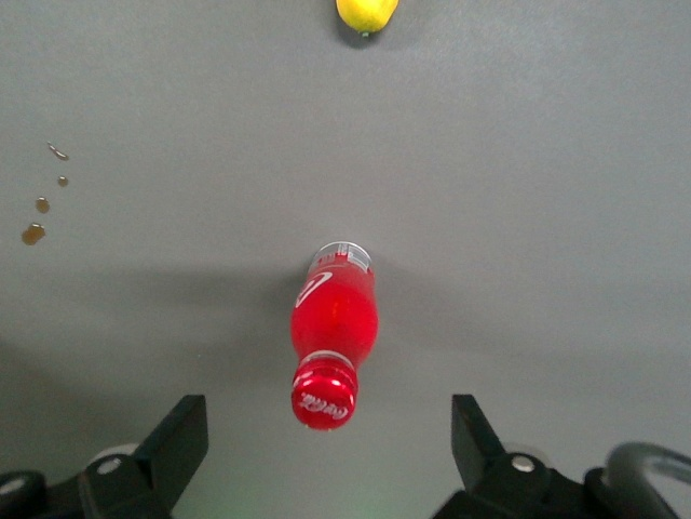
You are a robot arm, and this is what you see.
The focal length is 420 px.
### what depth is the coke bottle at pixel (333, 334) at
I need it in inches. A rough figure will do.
Its depth is about 8 in.

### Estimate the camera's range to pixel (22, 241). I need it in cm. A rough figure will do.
I'd estimate 34 cm.

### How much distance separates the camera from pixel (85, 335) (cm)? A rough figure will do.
Maybe 37 cm.

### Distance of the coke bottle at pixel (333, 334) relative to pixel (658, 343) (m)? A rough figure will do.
~0.33 m

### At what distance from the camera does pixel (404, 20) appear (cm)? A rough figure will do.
Estimated at 30 cm.

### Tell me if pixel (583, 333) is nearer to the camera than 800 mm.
yes

